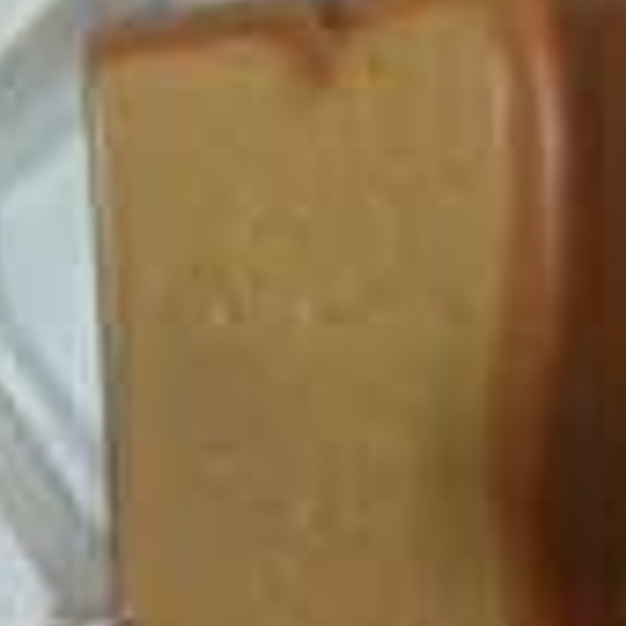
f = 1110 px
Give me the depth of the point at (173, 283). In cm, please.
12.9 cm
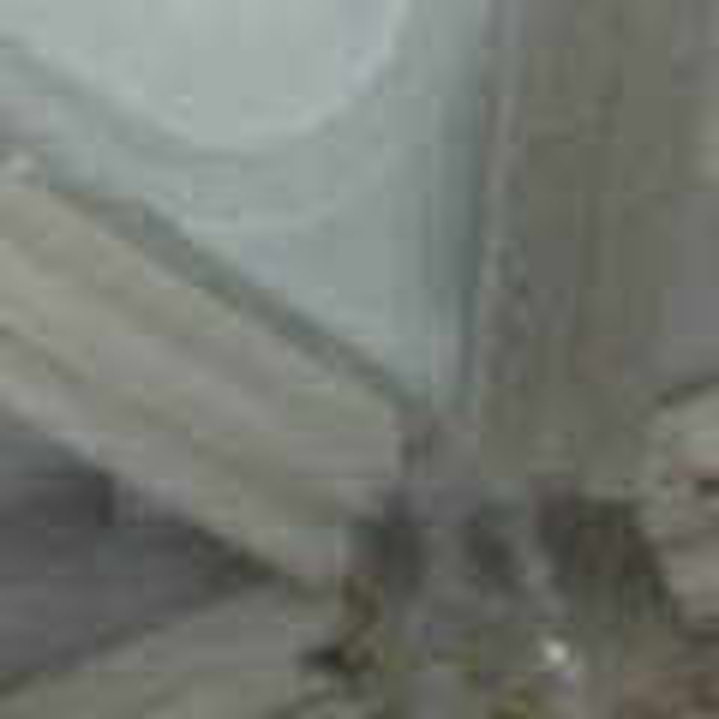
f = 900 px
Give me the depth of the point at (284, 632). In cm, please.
5.4 cm
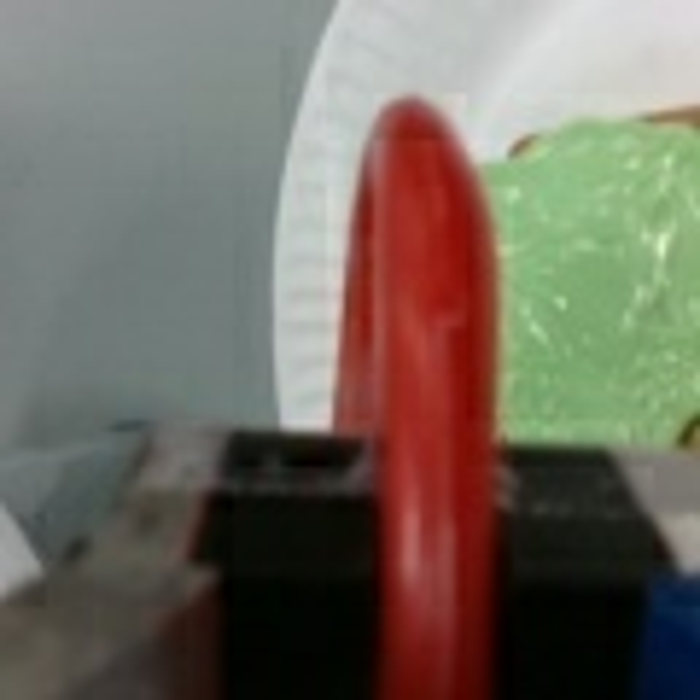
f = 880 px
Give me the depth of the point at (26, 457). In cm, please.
27.3 cm
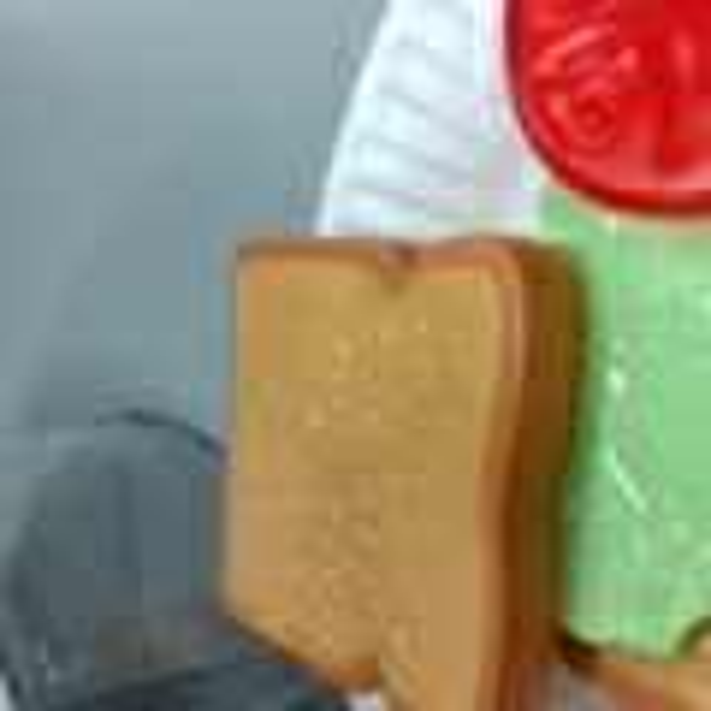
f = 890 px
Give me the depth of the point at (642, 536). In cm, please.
13.1 cm
